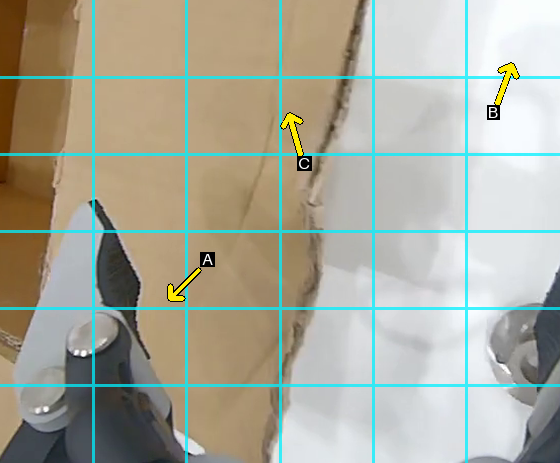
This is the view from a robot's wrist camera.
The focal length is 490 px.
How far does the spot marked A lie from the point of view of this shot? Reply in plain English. It's 18.6cm away.
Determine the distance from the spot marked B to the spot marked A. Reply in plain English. About 20.6cm, straight-line.
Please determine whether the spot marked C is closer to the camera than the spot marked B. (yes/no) Yes.
